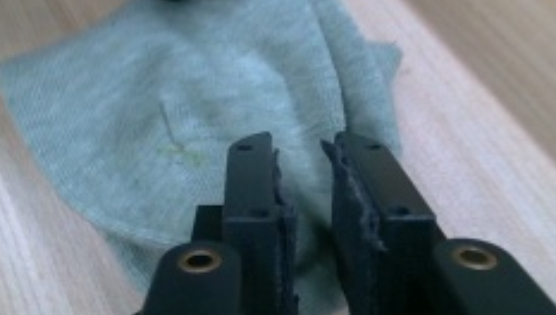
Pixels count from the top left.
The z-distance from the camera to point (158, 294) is 5.6 cm.
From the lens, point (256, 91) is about 10.7 cm away.
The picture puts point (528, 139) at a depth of 13.8 cm.
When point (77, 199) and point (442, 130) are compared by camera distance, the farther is point (442, 130).
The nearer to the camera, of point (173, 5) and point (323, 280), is point (323, 280).
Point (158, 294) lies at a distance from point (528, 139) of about 11.5 cm.
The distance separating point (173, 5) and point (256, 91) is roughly 3.1 cm.
